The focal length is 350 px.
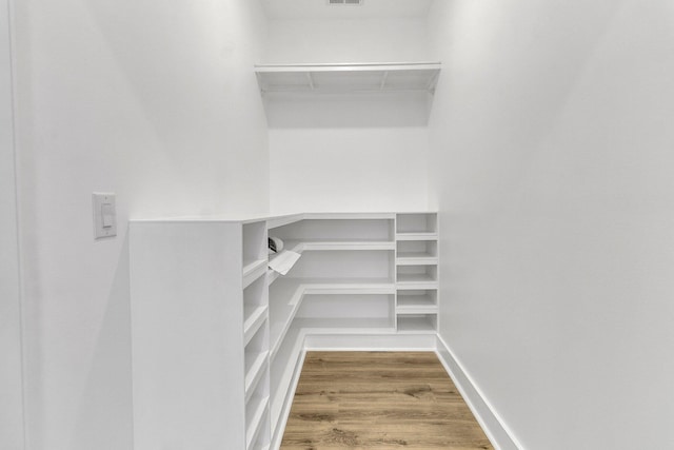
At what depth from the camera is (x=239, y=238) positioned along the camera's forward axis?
1044 millimetres

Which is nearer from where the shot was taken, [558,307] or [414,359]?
[558,307]

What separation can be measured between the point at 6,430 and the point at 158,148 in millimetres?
875

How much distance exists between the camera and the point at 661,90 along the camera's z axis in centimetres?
77

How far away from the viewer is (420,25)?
304 centimetres

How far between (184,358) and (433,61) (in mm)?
2685

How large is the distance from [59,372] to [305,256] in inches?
90.5

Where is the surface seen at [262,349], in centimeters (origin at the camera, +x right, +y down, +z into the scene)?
(-29, 48, 137)

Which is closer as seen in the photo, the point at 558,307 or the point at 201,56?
the point at 558,307

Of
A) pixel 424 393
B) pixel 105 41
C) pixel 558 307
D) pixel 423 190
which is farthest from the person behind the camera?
pixel 423 190

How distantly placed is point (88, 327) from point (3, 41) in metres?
0.65

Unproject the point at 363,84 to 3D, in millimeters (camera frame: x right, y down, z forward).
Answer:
(225, -1173, 2967)

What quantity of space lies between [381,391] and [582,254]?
1.49 m

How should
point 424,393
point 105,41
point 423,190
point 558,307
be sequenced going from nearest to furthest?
point 105,41 < point 558,307 < point 424,393 < point 423,190

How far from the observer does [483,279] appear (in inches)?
70.3

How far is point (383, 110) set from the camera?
305 cm

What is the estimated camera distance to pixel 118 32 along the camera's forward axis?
103 cm

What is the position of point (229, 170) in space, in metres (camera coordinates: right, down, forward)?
(-0.61, -0.31, 2.01)

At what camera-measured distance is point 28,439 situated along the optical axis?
2.42ft

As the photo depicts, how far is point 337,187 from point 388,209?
483 mm

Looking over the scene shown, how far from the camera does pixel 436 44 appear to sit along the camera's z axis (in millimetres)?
2695

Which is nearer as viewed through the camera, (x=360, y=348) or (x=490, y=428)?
(x=490, y=428)

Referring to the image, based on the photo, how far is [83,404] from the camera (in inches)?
34.7
